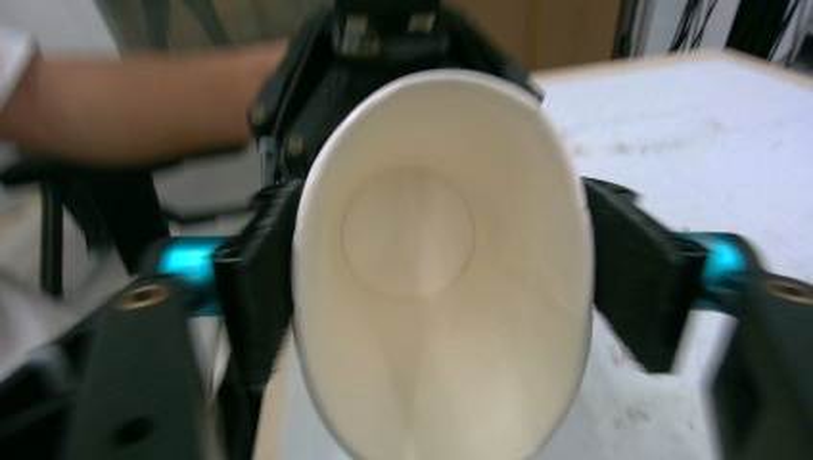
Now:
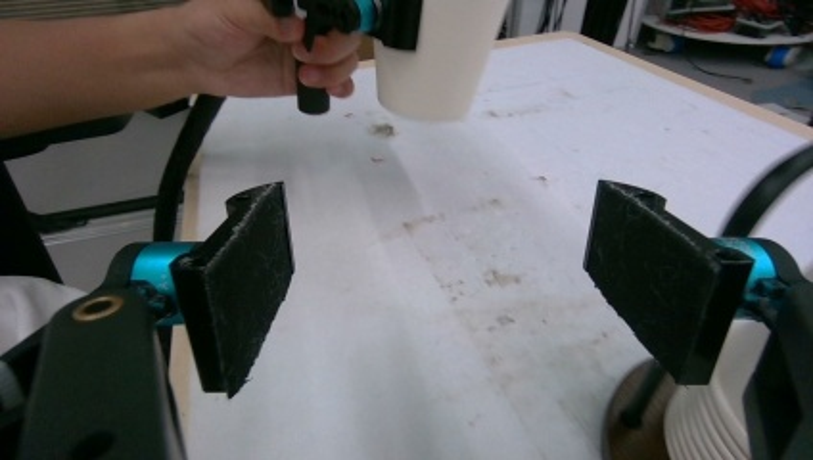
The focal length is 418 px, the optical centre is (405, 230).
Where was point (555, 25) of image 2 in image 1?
[694, 39]
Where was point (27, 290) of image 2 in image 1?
hidden
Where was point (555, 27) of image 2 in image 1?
[694, 42]
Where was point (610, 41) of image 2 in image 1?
[768, 52]
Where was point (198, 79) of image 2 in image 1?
moved
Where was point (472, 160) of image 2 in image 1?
hidden
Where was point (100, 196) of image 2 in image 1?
[226, 199]
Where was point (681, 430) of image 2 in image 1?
out of view
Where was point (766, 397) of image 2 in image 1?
on the gripper
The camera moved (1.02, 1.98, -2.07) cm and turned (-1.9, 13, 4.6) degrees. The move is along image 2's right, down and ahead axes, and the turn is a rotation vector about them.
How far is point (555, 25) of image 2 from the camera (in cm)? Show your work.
In image 1: (694, 39)
Lens distortion: small
Corrected for the turn = (694, 39) rotated by (1.9, -13, -4.6) degrees = (560, 28)
Parallax in x = 560 − 555 = 5 px, too small to triangulate
Estimated depth ≈ 122.3 cm
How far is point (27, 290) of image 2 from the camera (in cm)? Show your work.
In image 1: hidden, so can't triangulate
Estimated depth ≈ 29.4 cm
